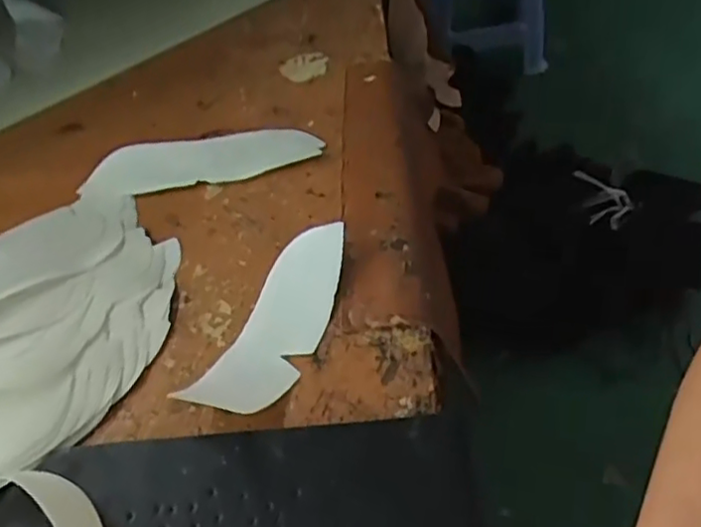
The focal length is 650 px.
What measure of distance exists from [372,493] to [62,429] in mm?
200

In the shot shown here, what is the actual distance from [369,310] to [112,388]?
17.9 cm

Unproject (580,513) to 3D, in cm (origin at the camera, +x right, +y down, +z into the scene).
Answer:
(35.1, 38.1, 99.8)

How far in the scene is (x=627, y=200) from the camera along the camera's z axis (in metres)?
1.260

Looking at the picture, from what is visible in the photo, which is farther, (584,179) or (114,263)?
(584,179)

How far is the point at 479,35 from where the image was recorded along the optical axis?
1.477m

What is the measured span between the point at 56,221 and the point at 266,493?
1.008 ft

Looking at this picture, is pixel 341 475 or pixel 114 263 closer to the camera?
pixel 341 475

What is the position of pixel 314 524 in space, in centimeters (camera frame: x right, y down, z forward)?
(-1.9, 13.8, 34.7)

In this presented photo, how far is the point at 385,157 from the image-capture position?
21.52 inches

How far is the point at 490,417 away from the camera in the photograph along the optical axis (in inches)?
40.48

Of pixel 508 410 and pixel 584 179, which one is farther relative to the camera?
pixel 584 179

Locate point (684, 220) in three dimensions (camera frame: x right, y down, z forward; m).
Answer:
(0.623, -0.081, 1.219)

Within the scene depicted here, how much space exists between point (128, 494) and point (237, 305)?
0.155 m

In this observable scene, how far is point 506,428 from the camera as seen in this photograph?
3.359 ft

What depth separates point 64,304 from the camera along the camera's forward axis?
1.507 ft

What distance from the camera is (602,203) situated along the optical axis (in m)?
1.280

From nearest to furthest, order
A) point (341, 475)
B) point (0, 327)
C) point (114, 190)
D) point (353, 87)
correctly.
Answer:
1. point (341, 475)
2. point (0, 327)
3. point (114, 190)
4. point (353, 87)

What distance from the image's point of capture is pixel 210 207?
0.553m

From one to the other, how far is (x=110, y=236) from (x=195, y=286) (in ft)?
0.296

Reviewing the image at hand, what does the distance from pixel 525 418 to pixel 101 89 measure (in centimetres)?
76.3

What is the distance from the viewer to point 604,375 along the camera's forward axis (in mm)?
1181

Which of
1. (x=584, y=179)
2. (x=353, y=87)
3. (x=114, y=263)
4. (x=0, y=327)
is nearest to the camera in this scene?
(x=0, y=327)
